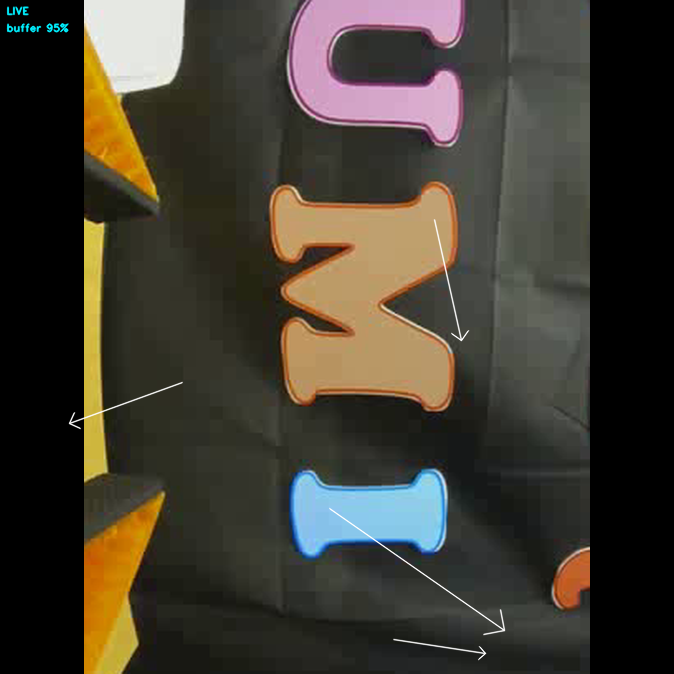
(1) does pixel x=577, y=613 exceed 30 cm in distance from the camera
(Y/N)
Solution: Y.
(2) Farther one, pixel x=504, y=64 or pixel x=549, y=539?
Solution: Pixel x=549, y=539.
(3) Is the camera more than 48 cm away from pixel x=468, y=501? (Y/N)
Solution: Y.
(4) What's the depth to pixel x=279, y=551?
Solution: 76.5 cm.
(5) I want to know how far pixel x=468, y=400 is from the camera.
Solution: 76.0 cm.
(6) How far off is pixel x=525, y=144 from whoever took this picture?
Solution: 70.3 cm.
